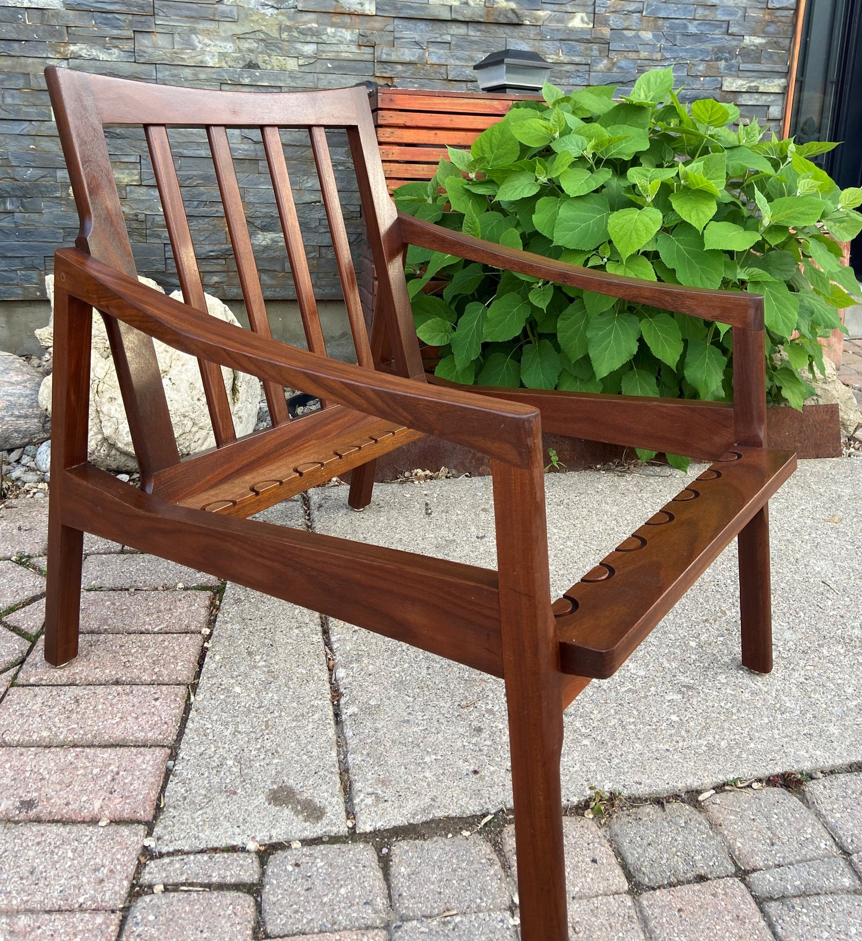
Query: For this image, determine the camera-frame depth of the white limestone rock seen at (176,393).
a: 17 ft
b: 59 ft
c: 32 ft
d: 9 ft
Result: d: 9 ft
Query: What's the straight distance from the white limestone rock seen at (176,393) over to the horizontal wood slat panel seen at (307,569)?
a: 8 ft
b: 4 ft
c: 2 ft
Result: b: 4 ft
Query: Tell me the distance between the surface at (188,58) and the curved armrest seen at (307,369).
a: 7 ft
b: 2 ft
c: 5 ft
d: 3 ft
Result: a: 7 ft
